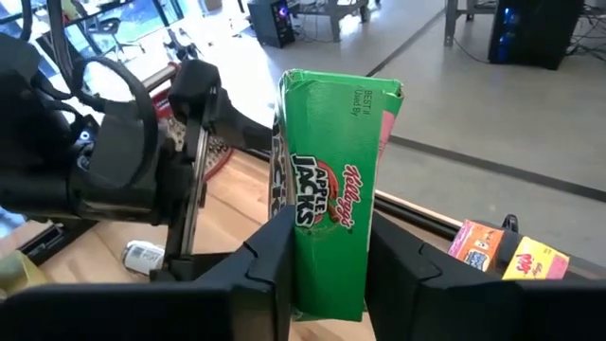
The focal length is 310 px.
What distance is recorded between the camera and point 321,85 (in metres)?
0.083

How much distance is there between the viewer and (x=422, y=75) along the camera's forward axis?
97.60 inches

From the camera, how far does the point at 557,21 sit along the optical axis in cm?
198.8

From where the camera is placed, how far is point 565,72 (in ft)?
6.945

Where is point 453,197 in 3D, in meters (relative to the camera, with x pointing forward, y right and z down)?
(1.567, 0.776, 0.150)

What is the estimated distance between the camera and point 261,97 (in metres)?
2.778

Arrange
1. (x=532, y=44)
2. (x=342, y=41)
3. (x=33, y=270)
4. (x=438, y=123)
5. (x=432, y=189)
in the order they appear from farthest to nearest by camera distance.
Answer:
(x=342, y=41) → (x=532, y=44) → (x=438, y=123) → (x=432, y=189) → (x=33, y=270)

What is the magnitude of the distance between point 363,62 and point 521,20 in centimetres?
120.8

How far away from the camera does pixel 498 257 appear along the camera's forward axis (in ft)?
1.055

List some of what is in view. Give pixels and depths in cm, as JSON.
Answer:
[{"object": "green cereal box", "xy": [333, 193], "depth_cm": 8.2}]

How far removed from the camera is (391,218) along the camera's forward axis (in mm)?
525

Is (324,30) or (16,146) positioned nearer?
(16,146)

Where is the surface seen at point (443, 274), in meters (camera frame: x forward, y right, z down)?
(0.060, 0.028, 0.021)

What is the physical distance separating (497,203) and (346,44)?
2.319 meters

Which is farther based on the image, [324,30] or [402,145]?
[324,30]

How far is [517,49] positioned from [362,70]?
1.161m

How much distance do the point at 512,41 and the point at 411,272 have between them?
279.5 cm

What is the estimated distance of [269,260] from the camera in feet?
0.218
